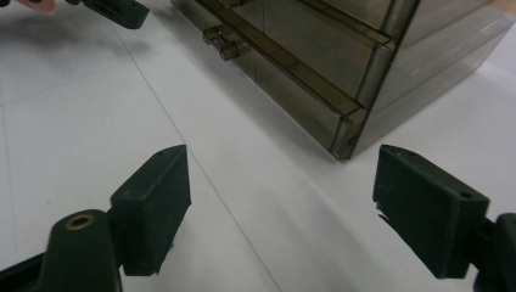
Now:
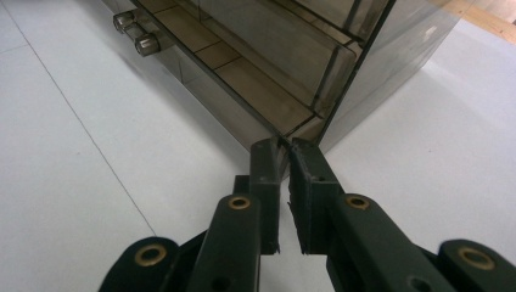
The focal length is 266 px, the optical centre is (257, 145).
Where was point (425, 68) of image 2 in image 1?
[482, 71]
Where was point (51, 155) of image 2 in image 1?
[147, 138]
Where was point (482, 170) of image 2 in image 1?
out of view
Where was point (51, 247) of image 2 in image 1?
hidden
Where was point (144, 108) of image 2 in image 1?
[214, 106]
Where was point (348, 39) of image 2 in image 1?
[387, 39]
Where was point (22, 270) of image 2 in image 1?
hidden
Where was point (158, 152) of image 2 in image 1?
[225, 140]
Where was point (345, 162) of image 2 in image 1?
hidden
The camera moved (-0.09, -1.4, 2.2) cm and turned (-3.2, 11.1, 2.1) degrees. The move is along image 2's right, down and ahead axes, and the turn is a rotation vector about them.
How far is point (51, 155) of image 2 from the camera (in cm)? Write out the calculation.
Same point in image 1: (147, 138)
Lens distortion: small
Corrected for the turn = (147, 138) rotated by (3.2, -11.1, -2.1) degrees = (80, 127)
Disparity in x = 80 - 51 = 29 px
Pixels from centre = 80 - 257 = -177 px
Depth = (focal length * move right - pixels from centre * move ahead) / disparity = (266 * (-0.09) - (-177) * 2.2) / 29 = (-23.94 - (-389.4)) / 29 = 365.46 / 29 = 12.6 cm
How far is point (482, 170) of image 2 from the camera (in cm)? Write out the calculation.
Same point in image 1: out of view, so can't triangulate
Estimated depth ~ 14.3 cm
